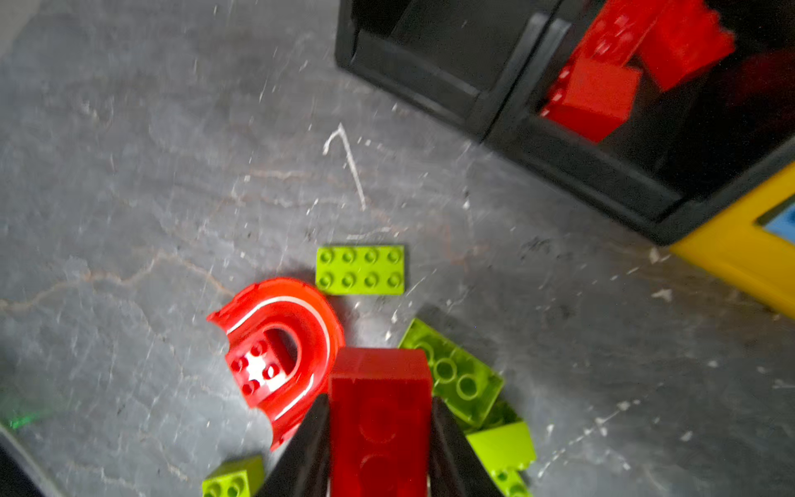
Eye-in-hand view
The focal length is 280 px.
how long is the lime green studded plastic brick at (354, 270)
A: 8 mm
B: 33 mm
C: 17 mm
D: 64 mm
D: 64 mm
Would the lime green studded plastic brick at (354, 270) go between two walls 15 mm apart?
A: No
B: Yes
A: No
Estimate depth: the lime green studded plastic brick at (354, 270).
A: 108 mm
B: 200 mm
B: 200 mm
